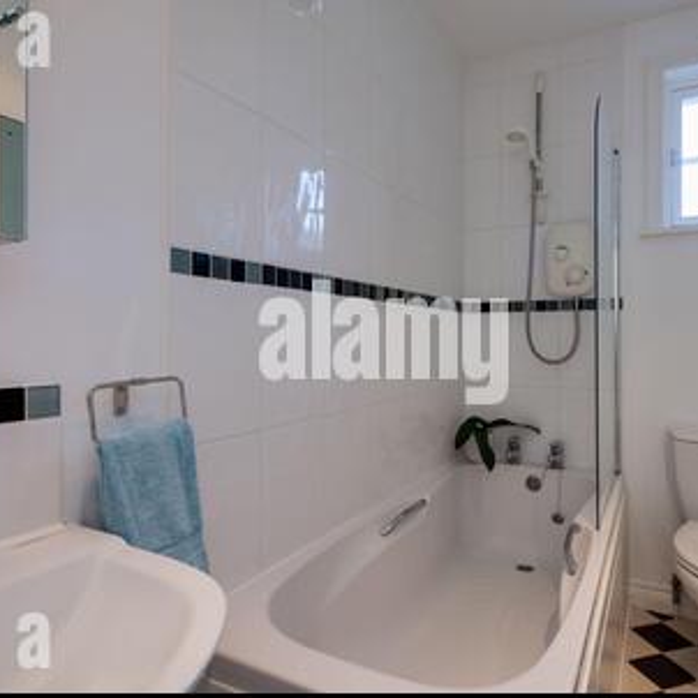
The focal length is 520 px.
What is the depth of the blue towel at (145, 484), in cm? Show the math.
Endpoints: (179, 417), (196, 568)
Actual size ≈ 28.8 cm
Size in pixels = √((196 - 179)² + (568 - 417)²) = 152 px
Distance from the camera = focal length × actual size / size in pixels = 520 × 28.8 / 152 = 98.5 cm
